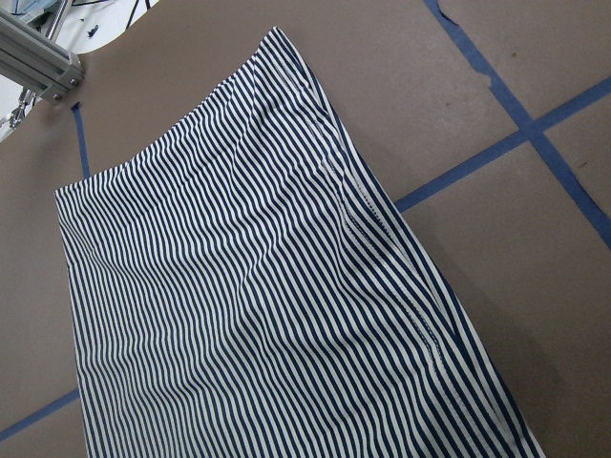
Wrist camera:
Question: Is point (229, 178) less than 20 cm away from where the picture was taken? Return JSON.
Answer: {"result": false}

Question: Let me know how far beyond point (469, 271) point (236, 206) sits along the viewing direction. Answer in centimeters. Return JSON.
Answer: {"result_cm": 10.9}

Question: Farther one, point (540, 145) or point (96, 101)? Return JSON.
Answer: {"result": "point (96, 101)"}

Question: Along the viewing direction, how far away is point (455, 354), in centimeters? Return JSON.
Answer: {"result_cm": 25.9}

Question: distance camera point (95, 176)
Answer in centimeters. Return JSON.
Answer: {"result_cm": 48.2}

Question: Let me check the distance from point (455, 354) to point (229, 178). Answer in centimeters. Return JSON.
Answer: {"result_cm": 24.8}

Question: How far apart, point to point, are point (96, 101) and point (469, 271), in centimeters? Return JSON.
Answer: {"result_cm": 48.4}

